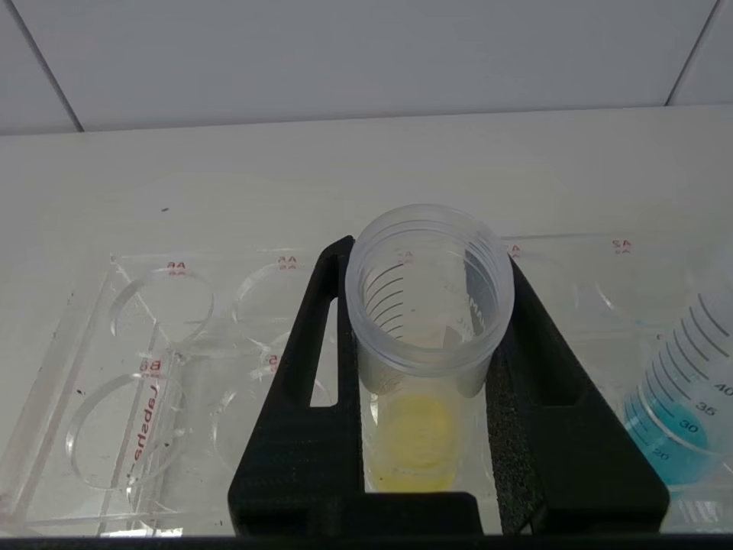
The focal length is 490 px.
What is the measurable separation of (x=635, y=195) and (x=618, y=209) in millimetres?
17

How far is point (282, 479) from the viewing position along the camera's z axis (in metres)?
0.067

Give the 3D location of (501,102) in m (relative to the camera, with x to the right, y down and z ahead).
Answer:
(0.090, -0.115, 0.326)

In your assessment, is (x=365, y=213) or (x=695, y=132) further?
(x=695, y=132)

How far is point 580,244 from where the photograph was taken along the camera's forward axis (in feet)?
0.846

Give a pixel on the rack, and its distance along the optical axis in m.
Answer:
[119,366], 0.222 m

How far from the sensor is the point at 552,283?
0.242m

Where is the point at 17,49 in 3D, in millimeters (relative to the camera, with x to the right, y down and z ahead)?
(-206, -133, 290)

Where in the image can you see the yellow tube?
(425, 328)

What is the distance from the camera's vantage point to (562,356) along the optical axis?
0.085 meters

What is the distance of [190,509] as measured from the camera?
18.1cm

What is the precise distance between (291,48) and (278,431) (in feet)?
0.900

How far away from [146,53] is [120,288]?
0.147 meters

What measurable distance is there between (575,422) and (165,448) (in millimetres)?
174

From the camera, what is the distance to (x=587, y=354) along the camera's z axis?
0.711ft

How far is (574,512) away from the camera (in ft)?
0.201

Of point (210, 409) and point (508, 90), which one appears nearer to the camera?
point (210, 409)

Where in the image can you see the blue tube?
[700, 398]

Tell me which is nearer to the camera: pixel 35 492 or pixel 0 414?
pixel 35 492

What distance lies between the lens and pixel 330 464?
6.9 cm
